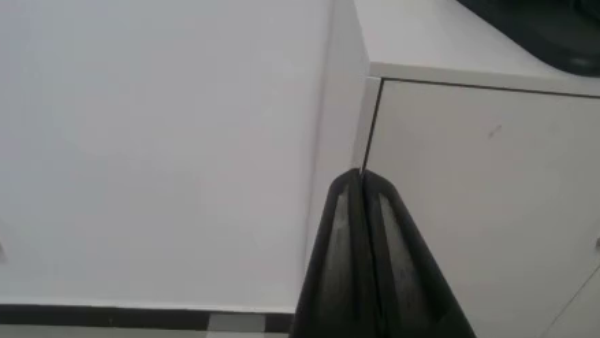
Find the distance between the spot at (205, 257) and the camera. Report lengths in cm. 87.4 cm.
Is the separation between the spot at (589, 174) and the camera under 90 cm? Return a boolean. True
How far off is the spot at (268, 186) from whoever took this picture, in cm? 76.2 cm.
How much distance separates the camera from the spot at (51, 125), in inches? 27.2 in.
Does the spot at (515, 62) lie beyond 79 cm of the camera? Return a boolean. False
